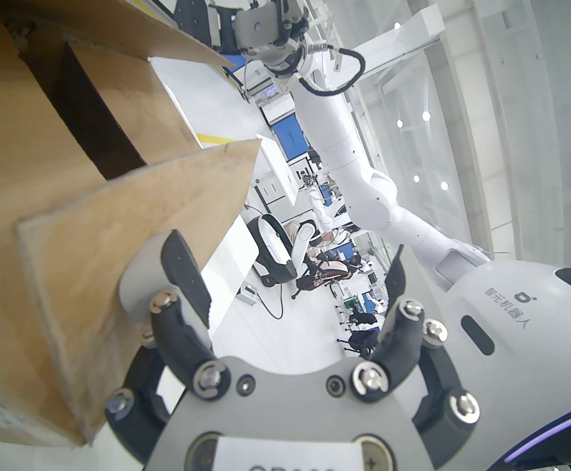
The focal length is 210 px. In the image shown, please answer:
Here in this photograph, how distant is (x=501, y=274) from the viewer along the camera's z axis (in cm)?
32.9

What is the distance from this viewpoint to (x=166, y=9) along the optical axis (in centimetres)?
236.2

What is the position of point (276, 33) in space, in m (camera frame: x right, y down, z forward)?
(-0.017, -0.227, 0.227)

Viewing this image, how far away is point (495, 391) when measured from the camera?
24.5 centimetres

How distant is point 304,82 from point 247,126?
4.74m

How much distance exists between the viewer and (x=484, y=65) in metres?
3.70

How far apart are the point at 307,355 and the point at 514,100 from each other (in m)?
5.52

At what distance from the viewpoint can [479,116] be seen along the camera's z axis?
4208 millimetres

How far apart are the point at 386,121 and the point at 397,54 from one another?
2281 millimetres

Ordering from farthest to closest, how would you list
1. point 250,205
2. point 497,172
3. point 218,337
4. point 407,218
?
1. point 497,172
2. point 250,205
3. point 218,337
4. point 407,218

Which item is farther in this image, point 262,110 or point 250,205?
point 262,110

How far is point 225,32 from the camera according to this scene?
0.749 ft

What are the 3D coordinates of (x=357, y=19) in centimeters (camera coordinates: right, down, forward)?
(181.1, -589.5, 539.1)

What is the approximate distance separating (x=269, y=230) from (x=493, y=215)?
18.720 feet

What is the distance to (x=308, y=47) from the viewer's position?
0.29 metres

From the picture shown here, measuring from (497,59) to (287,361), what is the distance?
19.128 ft

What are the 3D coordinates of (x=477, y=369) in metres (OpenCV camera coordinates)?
(0.263, 0.190, 0.277)

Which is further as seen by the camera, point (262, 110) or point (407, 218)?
point (262, 110)

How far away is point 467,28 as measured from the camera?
3.51m

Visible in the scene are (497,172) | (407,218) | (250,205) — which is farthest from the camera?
(497,172)

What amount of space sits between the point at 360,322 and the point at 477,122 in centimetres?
523.2

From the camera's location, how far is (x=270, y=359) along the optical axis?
174.4cm

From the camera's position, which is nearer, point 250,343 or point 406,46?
point 250,343
